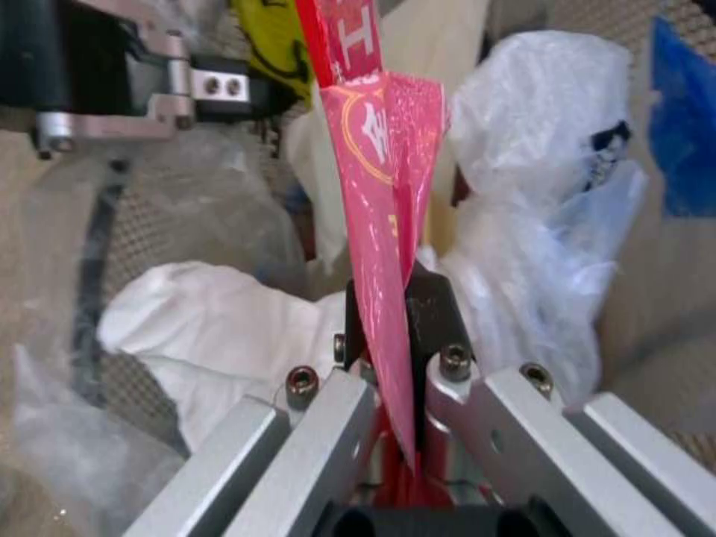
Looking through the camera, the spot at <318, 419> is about 7.3 centimetres away.
